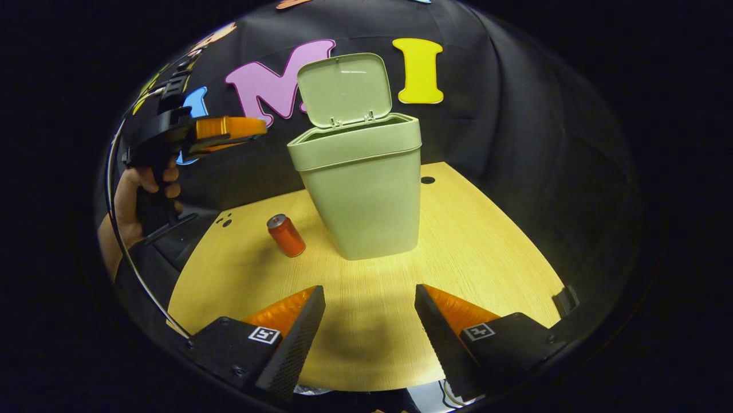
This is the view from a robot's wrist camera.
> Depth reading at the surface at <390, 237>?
35.5 cm
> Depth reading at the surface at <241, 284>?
37.7 cm
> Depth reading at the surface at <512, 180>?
55.2 cm
